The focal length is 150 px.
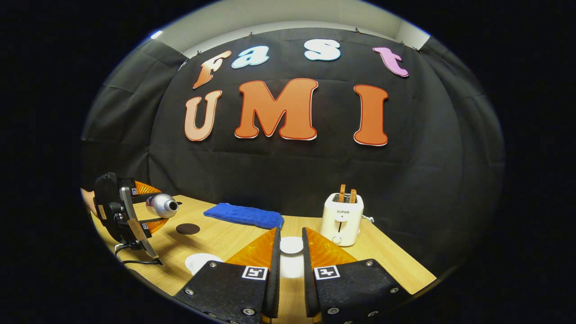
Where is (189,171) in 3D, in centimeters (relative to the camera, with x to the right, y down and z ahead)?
(-62.6, 4.2, 75.5)

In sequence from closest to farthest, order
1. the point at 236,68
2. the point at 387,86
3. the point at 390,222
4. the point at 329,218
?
the point at 329,218 < the point at 387,86 < the point at 390,222 < the point at 236,68

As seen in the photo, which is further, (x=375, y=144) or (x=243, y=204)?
(x=243, y=204)

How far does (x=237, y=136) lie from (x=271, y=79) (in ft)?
1.180

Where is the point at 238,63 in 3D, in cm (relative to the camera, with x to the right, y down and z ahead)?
(-30.5, -69.6, 62.6)

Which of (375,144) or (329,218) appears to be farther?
(375,144)

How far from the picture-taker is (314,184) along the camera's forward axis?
60.5cm

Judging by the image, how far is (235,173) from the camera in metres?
0.681

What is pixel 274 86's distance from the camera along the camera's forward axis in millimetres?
591

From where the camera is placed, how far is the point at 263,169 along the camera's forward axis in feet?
2.131

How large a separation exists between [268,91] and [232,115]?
22.7 cm

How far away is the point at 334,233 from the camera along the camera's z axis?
14.68 inches

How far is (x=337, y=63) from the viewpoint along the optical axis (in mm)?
496

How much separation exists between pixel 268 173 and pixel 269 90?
451 millimetres

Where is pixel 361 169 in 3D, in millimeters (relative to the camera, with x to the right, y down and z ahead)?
(293, 21, 539)

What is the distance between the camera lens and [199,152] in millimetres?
720

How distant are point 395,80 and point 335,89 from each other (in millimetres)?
323

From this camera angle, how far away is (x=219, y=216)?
56.4cm

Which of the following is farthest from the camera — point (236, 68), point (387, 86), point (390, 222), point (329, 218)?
point (236, 68)

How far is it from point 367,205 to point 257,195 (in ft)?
1.690

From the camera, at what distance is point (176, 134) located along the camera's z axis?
2.555ft

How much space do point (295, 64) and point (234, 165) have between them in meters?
0.654

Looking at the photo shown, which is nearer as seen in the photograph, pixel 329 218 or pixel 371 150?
pixel 329 218
